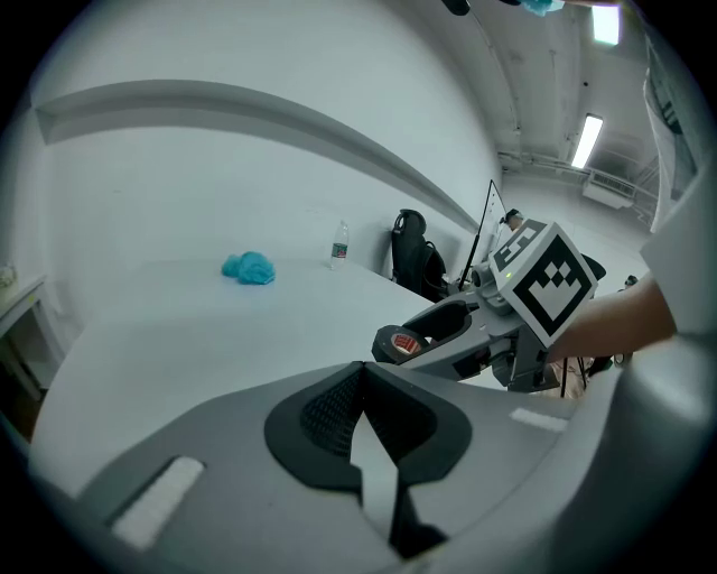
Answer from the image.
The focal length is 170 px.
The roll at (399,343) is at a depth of 17.7 cm.
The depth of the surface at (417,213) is 101.4 cm.
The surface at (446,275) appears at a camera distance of 119.5 cm.
